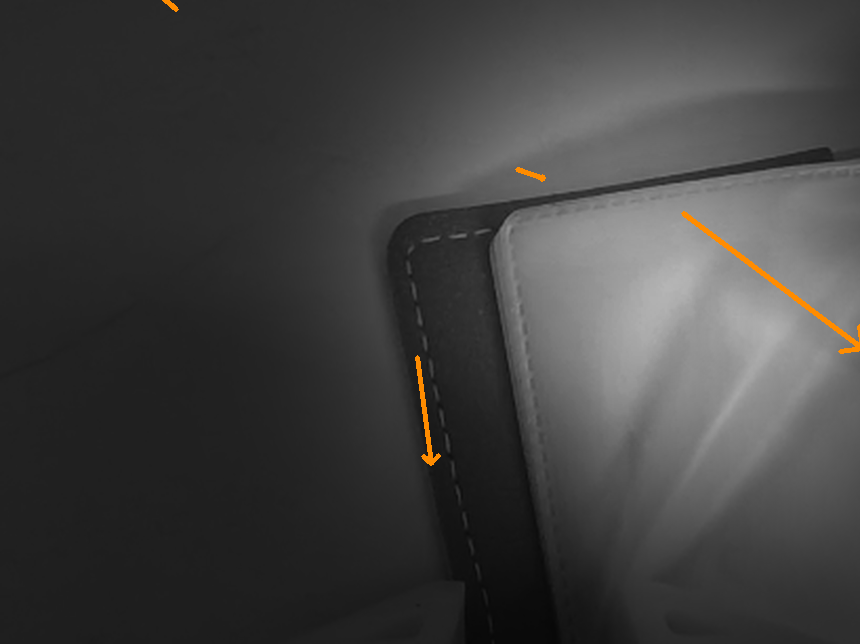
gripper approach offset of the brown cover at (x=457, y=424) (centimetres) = 1.0
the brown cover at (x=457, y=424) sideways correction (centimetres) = left by 1.0
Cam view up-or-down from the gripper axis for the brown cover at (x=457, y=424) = up
